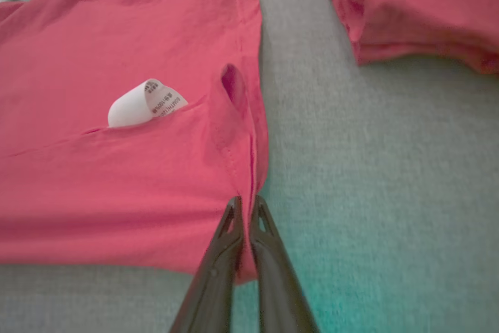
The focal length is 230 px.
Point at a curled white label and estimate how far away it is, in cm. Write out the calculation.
Position in the image: (146, 103)
Endpoints: (108, 121), (173, 89)
Size in the image = √((173 − 108)² + (121 − 89)²) = 72 px
Actual size ≈ 3.9 cm
Distance from the camera = focal length × actual size ÷ size in the image = 230 × 3.9 ÷ 72 = 12.5 cm
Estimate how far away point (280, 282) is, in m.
0.06
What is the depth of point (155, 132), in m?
0.13
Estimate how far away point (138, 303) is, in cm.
10.8
